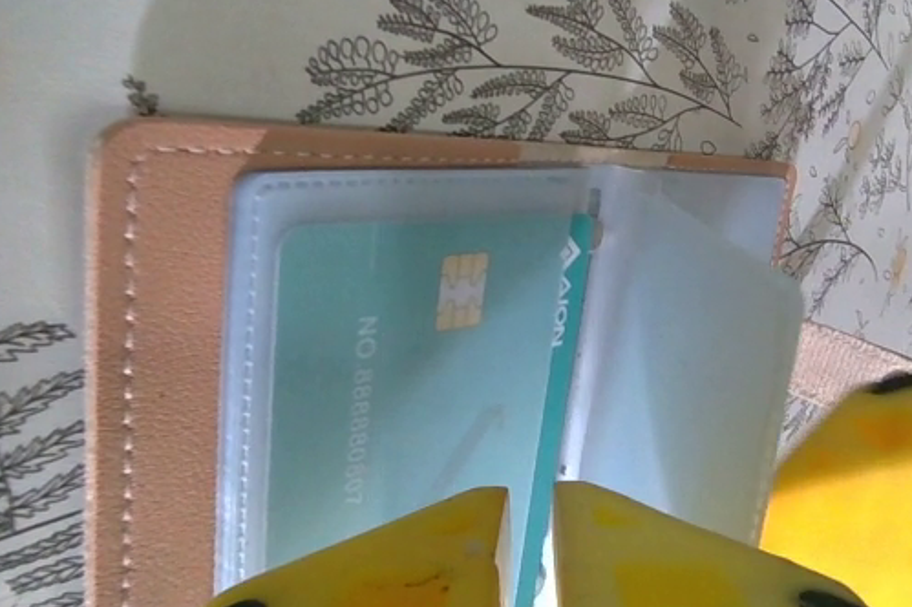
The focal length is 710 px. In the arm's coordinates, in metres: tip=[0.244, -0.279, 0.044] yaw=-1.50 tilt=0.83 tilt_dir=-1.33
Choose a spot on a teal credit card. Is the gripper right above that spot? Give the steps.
Teal credit card: at (404, 368)
Where the gripper would land: (415, 448)
Offset right in the picture ≈ -0.001 m
Offset up in the picture ≈ 0.014 m
Picture right, in the arm's axes = (cos(yaw), sin(yaw)) = (cos(-1.50), sin(-1.50)) = (0.071, -0.997)
Picture up, in the arm's axes = (-sin(yaw), cos(yaw)) = (0.997, 0.071)
Move = offset right × picture right + offset up × picture up = -0.001 × (0.071, -0.997) + 0.014 × (0.997, 0.071) = (0.014, 0.002) m
New position = tip + move = (0.244, -0.279) + (0.014, 0.002) = (0.258, -0.277) m
Distance to move = √(0.014² + 0.002²) = 0.014 m
Lined up (within 0.02 m)? 0.014 < 0.02, so yes
